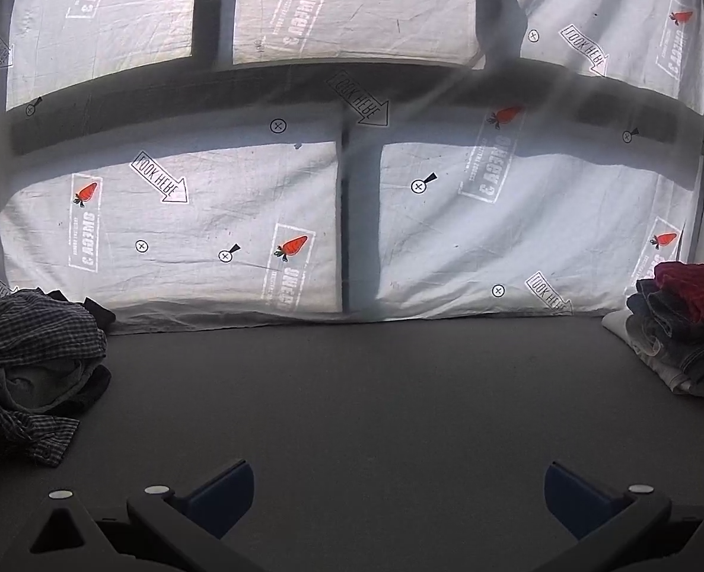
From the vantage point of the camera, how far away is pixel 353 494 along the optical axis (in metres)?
0.471

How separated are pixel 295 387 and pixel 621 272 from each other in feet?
2.617

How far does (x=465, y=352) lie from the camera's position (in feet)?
2.579

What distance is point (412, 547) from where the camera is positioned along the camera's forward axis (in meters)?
0.392

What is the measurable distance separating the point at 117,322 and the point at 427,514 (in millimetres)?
809

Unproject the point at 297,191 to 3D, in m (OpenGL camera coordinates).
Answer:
(-0.107, 0.186, -0.844)

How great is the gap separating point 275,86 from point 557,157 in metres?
0.570

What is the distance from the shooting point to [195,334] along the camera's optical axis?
88.2cm

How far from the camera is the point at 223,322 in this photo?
917 millimetres

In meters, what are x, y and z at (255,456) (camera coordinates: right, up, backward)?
(-0.130, -0.217, -0.538)

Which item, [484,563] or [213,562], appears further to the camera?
[484,563]

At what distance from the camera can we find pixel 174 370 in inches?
29.61

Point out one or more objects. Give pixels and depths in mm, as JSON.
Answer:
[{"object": "dark grey table", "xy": [400, 402], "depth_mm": 644}, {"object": "white printed sheet", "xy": [193, 224], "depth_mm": 868}]

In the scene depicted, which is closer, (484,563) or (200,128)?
(484,563)

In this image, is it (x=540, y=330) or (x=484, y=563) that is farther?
(x=540, y=330)

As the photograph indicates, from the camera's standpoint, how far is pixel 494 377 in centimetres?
69.9

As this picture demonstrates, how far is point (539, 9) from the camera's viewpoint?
71.1 centimetres

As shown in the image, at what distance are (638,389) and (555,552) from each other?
0.415 metres
